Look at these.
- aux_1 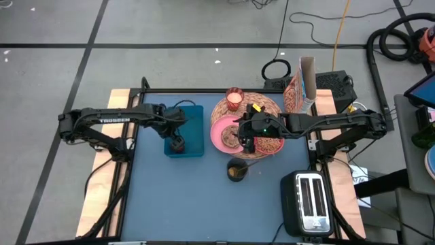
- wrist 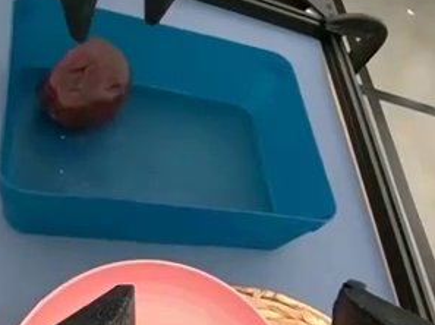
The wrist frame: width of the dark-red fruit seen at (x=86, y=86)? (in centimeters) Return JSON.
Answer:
{"value_cm": 7.5}
